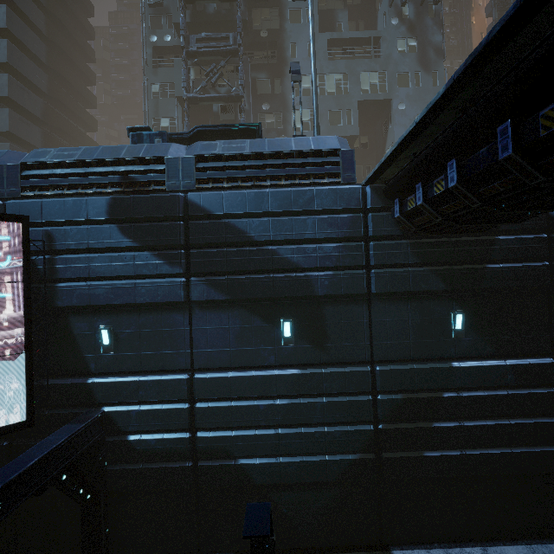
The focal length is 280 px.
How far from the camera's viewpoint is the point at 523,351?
9.23 metres

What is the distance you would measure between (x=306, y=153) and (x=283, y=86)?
60.6 ft

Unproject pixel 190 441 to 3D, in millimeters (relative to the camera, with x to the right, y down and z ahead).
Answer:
(-2808, 5348, 9031)

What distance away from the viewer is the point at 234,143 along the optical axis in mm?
10000

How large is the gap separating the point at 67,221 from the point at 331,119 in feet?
72.0

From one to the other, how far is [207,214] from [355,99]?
21.5 meters

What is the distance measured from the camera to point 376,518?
9.12 metres

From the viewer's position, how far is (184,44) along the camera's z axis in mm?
20984

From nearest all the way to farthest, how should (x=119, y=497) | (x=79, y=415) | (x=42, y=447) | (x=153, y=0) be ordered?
(x=42, y=447) → (x=79, y=415) → (x=119, y=497) → (x=153, y=0)

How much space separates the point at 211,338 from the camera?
364 inches

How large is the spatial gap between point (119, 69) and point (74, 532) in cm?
7010

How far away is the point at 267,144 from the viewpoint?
389 inches

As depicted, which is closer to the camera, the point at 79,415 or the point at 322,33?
the point at 79,415

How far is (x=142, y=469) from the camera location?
8.96 meters

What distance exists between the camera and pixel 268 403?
8992mm

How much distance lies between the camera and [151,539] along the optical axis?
29.9ft

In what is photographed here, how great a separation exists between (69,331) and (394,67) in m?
29.7

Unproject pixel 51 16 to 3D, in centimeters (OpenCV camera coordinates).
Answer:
(-2405, -2775, 2955)

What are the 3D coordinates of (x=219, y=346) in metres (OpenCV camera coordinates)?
(-1.92, 2.33, 9.25)

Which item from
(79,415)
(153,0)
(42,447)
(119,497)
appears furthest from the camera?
(153,0)

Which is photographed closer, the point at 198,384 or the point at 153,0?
the point at 198,384

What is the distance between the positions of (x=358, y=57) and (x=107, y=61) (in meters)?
57.2

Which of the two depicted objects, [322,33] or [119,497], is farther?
[322,33]
